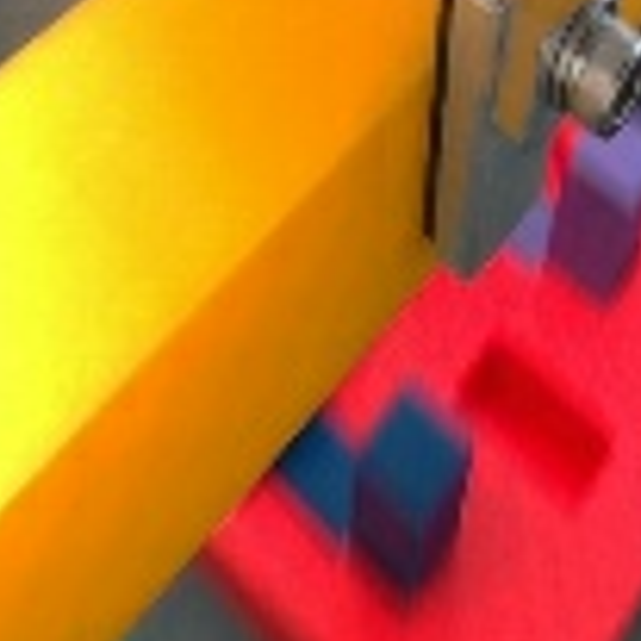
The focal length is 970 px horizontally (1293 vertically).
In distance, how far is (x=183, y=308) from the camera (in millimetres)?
111

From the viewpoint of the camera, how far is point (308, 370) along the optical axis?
138 mm

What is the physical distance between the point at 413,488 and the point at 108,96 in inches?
8.68

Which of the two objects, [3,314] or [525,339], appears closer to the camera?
[3,314]

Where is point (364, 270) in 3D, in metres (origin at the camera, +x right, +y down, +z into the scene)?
(0.006, -0.005, 0.138)

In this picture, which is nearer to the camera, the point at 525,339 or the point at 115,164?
the point at 115,164

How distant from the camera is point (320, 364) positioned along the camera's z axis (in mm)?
140

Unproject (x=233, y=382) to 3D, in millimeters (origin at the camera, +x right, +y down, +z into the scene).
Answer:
(-11, 6, 124)

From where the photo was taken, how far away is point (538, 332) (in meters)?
0.417

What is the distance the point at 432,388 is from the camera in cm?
41.7

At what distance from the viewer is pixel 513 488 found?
386mm

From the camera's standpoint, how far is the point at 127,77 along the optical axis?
0.416 feet

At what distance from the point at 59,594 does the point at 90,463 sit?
0.014 metres

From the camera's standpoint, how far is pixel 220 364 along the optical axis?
0.392ft

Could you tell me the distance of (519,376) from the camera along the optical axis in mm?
426

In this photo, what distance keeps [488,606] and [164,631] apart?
0.141 metres

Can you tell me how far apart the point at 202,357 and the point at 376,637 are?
26.2 centimetres

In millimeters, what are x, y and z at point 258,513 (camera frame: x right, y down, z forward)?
(-25, 58, 393)

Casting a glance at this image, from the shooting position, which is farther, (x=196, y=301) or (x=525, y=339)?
(x=525, y=339)

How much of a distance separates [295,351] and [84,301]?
1.29 inches

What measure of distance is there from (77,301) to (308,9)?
0.047 m
